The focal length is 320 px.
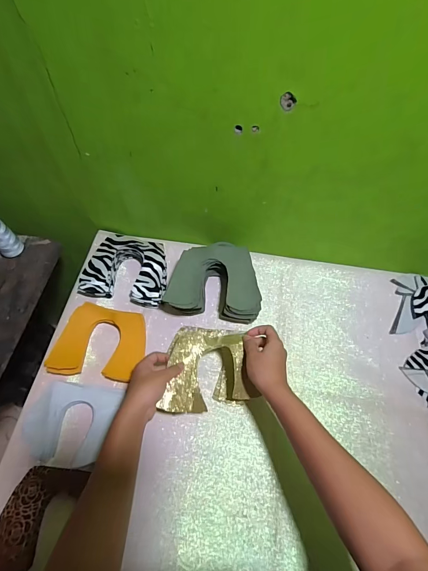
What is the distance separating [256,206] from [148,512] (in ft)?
1.724

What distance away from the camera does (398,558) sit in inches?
11.31

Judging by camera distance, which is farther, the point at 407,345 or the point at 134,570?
the point at 407,345

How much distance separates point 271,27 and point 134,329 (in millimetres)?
495

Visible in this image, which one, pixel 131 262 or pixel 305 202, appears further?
pixel 131 262

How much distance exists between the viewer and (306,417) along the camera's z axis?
0.410 metres

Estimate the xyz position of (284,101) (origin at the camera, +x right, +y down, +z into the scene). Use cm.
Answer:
(9.3, -24.1, 42.3)

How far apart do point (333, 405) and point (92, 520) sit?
0.402 meters

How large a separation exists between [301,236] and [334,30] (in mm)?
343

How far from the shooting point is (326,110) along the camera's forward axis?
1.427 ft

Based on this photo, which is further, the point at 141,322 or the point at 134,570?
the point at 141,322

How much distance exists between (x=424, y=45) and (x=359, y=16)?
82mm

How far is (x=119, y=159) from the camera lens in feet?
1.841

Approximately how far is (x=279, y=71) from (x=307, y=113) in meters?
0.069

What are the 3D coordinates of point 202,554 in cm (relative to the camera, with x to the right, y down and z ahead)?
(-1.7, 38.6, 46.5)

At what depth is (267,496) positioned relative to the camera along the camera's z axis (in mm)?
498

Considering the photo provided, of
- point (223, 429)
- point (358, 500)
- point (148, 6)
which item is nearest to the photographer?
point (358, 500)

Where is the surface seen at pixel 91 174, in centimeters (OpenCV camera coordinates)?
(-23.1, -20.8, 60.7)

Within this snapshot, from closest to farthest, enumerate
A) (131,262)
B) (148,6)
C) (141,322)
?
(148,6) < (141,322) < (131,262)

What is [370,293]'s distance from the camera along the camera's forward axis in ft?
2.178

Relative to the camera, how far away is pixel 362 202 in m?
0.562

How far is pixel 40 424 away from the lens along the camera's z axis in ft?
1.710

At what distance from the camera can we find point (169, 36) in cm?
38.3
